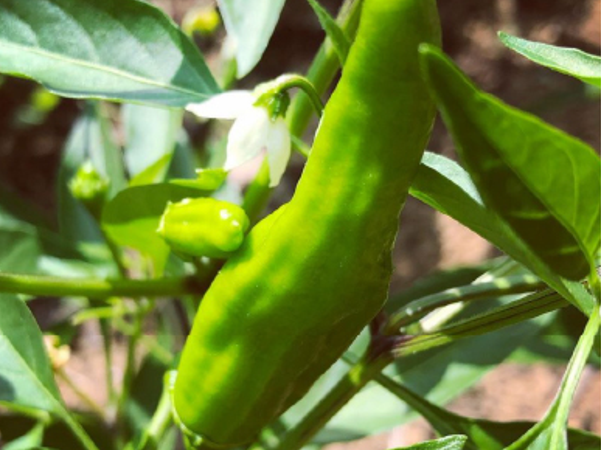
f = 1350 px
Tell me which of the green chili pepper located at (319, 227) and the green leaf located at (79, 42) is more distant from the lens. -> the green leaf
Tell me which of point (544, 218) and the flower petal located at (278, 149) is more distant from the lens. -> the flower petal located at (278, 149)
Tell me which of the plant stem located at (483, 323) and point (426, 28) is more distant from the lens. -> the plant stem located at (483, 323)
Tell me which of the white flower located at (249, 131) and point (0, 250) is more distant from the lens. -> point (0, 250)
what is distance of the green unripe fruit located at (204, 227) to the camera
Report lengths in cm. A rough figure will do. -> 26 centimeters
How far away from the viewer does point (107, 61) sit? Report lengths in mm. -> 278 millimeters
